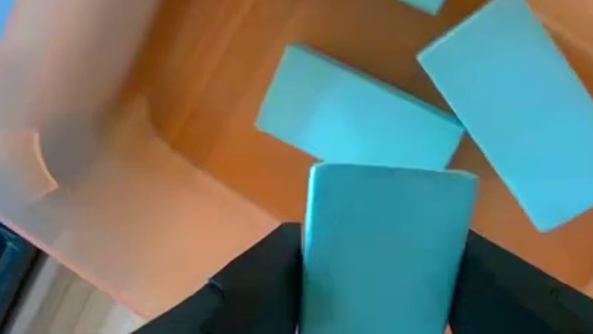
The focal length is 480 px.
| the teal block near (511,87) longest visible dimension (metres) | 0.060 |
